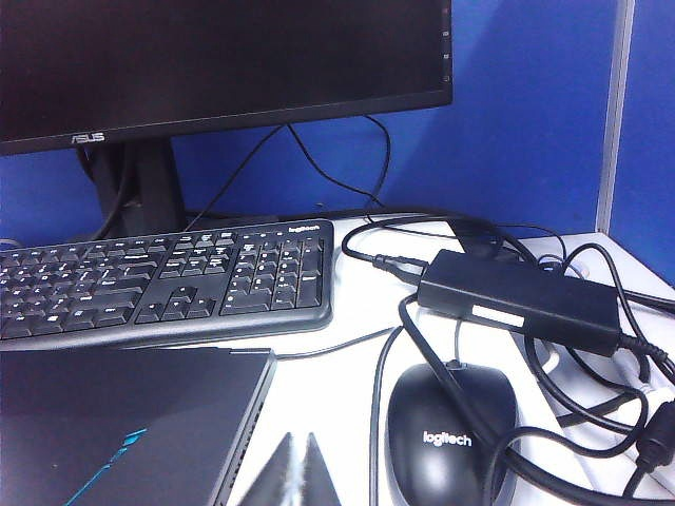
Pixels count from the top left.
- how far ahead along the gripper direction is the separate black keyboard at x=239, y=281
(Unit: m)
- 0.255 meters.
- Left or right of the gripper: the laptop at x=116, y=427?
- Left.
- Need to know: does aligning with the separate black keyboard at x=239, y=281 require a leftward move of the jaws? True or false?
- True.
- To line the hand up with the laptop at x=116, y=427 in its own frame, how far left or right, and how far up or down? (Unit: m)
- Left 0.114 meters, then down 0.131 meters.
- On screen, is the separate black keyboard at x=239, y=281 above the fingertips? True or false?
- True.
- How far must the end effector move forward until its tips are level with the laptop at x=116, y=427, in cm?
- 10.5 centimeters.
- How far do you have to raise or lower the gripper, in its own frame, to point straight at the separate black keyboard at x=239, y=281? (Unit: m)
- Down 0.143 meters.
